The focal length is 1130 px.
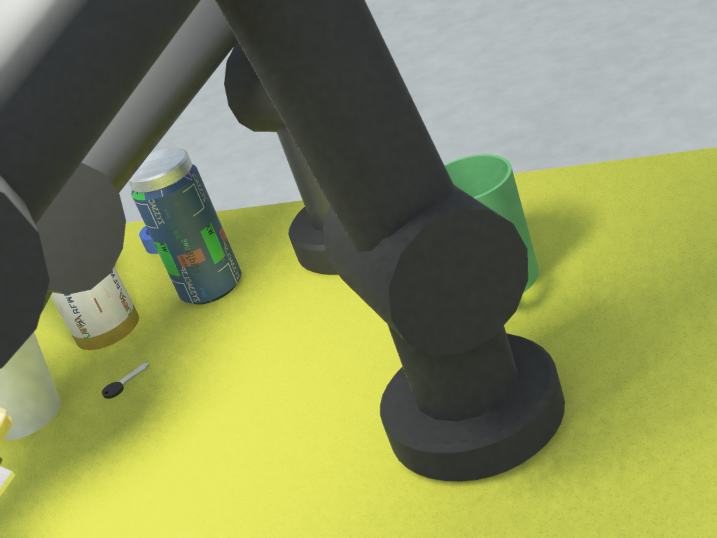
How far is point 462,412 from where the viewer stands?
79.0cm

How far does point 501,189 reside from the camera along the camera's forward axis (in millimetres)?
917

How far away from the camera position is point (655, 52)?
2.765 meters

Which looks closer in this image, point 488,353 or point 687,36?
point 488,353

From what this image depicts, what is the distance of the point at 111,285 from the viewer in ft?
3.572

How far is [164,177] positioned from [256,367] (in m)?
0.198

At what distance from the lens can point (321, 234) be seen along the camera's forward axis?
1.085m

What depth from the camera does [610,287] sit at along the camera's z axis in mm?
932

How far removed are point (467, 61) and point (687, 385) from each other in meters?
2.362

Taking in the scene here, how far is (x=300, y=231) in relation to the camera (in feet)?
3.619

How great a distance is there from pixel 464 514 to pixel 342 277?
0.602 feet

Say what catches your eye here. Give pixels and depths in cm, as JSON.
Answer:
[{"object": "jar", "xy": [185, 226], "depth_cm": 106.3}]

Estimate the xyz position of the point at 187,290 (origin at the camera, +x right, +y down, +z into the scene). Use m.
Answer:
(-0.166, 0.021, 1.102)

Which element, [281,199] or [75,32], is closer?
[75,32]

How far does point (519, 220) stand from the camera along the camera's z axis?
0.943 meters

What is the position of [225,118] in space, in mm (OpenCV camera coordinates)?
(-382, -433, 3268)

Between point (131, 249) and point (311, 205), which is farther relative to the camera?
point (131, 249)

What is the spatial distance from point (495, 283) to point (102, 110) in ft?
0.979
